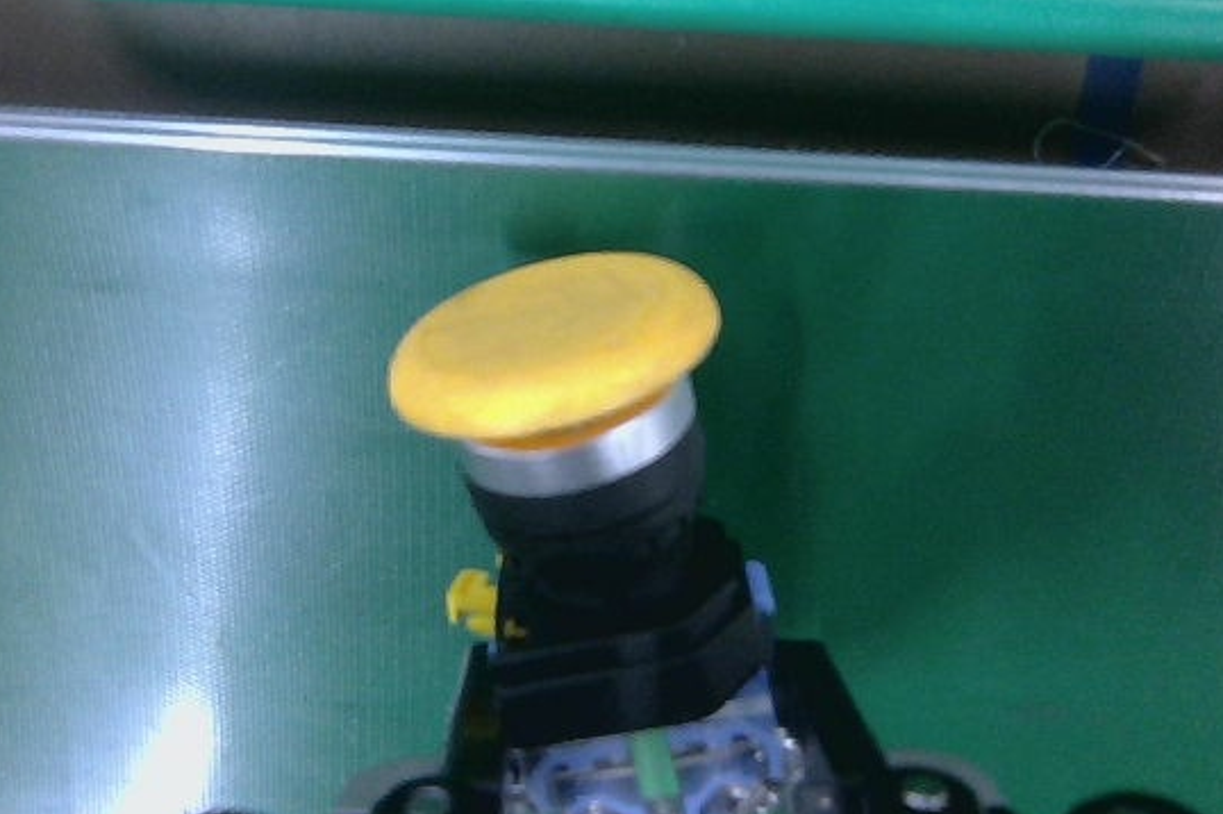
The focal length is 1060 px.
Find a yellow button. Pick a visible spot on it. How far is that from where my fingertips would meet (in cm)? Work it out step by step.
Where the fingertips would meet: at (643, 706), depth ≈ 16.0 cm
Yellow button: at (564, 346), depth ≈ 12.2 cm
Ahead = object depth - fingertip depth = 12.2 - 16.0 = -3.8 cm
Right of the fingertips ≈ -1.2 cm
Down from the fingertips ≈ -5.5 cm
Total distance = sqrt(ahead^2 + right^2 + down^2) = sqrt((-3.8)^2 + (-1.2)^2 + (-5.5)^2) = 6.8 cm
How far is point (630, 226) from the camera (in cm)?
14.9
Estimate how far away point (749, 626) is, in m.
0.127
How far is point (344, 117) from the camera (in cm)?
21.3
